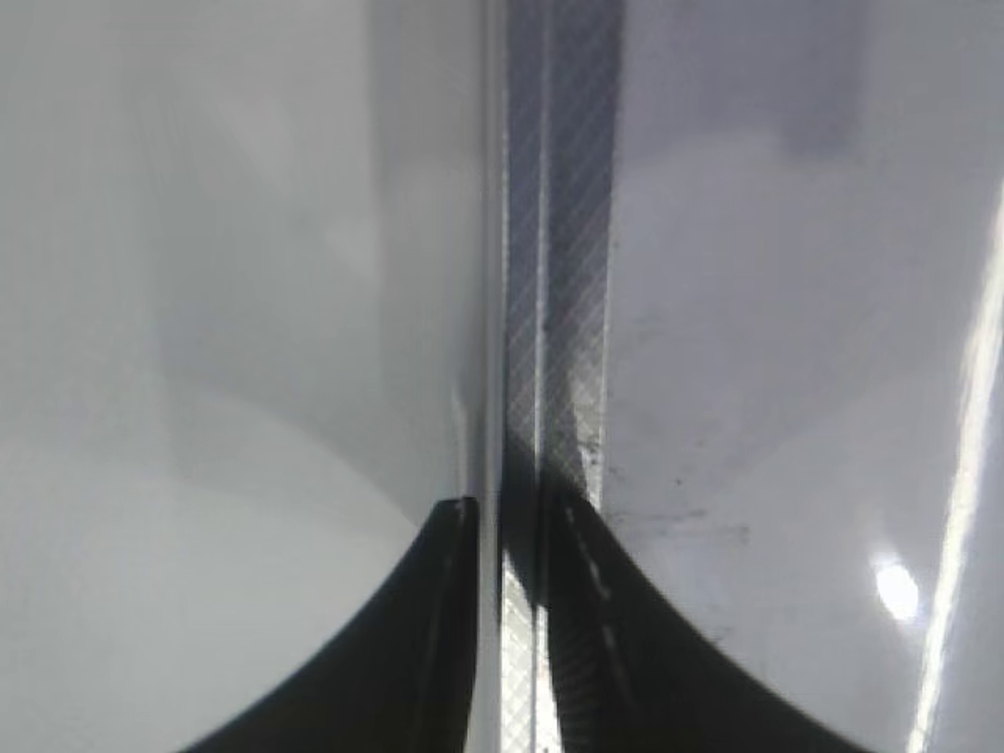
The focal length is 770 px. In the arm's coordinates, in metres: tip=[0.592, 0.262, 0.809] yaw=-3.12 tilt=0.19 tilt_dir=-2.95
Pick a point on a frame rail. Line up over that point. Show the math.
Frame rail: pixel (549, 314)
Spot straight below the gripper: (516, 552)
Gap right in the picture ≈ 0.005 m
Gap up in the picture ≈ 0.037 m
Picture right, in the arm's axes = (cos(yaw), sin(yaw)) = (cos(-3.12), sin(-3.12)) = (-1.000, -0.022)
Picture up, in the arm's axes = (-sin(yaw), cos(yaw)) = (0.022, -1.000)
Move = gap right * picture right + gap up * picture up = 0.005 * (-1.000, -0.022) + 0.037 * (0.022, -1.000) = (-0.004, -0.037) m
Goal = tip + move = (0.592, 0.262) + (-0.004, -0.037) = (0.588, 0.225) m
Distance to move = sqrt((-0.004)^2 + (-0.037)^2) = 0.037 m
Lined up to begin with (within 0.02 m)? 0.037 >= 0.02, so no
